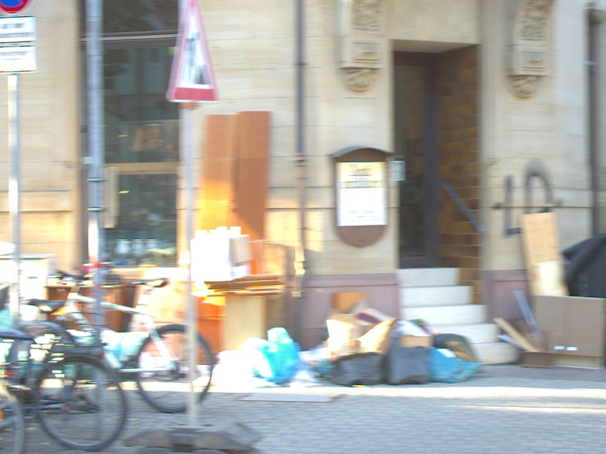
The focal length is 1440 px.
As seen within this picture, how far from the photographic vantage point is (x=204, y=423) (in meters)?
10.7

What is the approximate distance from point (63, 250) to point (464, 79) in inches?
180

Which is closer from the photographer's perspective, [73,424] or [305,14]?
[73,424]

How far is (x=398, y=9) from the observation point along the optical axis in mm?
14109

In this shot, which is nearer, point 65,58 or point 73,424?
point 73,424

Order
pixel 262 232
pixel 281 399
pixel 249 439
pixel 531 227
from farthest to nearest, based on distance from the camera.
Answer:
1. pixel 531 227
2. pixel 262 232
3. pixel 281 399
4. pixel 249 439

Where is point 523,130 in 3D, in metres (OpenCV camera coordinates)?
(2.27, -0.99, 14.85)

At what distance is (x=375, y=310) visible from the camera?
1384 cm

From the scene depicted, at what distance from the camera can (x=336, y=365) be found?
13231 mm

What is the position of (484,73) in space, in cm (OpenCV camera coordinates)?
(189, -159, 1498)

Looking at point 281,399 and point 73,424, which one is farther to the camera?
point 281,399

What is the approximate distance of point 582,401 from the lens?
469 inches

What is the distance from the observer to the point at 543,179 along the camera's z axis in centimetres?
1507

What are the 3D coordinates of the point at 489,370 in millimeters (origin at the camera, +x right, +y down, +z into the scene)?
(1716, 1307, 13259)

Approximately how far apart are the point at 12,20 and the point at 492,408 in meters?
5.04

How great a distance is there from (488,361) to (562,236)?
6.12 ft

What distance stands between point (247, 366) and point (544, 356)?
316 centimetres

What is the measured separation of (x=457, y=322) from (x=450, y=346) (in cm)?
117

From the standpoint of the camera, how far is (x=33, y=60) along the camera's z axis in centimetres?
1195

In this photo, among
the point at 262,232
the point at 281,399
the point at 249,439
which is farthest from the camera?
the point at 262,232

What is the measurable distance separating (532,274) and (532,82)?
6.46 feet

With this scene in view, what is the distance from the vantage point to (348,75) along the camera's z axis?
1399 centimetres

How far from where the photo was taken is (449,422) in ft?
35.2
